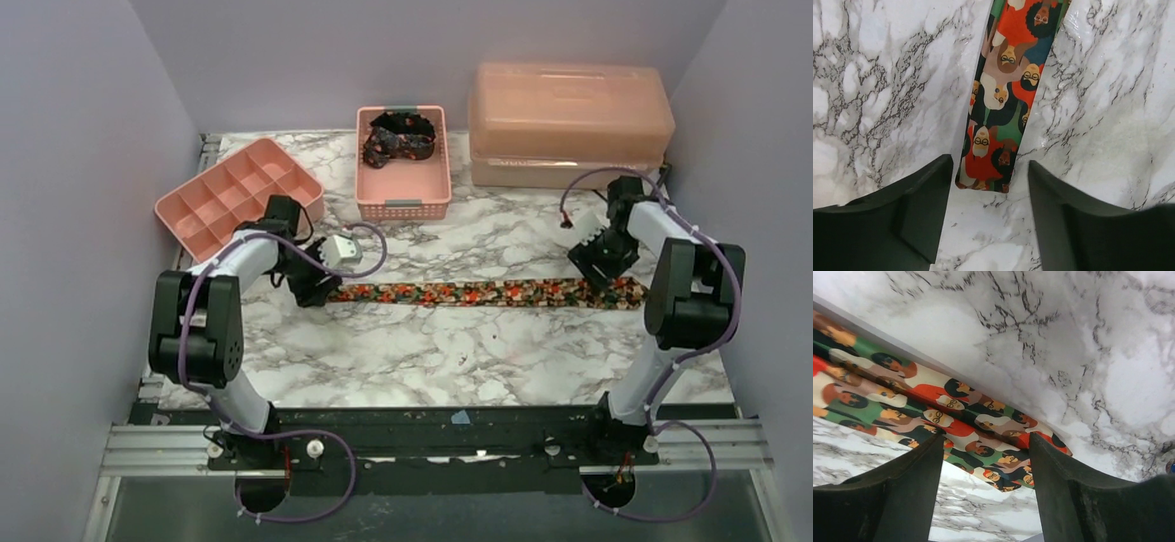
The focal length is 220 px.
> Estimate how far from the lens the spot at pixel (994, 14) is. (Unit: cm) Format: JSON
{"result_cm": 11.9}
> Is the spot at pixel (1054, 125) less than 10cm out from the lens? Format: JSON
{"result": false}
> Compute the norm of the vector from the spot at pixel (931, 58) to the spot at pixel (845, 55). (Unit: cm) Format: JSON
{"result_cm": 5.5}
